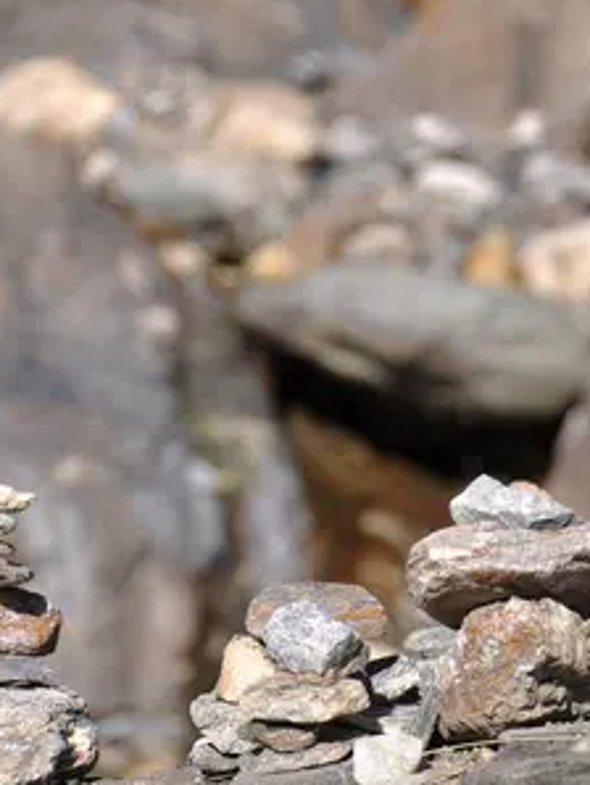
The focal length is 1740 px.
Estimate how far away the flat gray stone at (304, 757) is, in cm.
582.2
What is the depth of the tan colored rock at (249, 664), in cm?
609.4
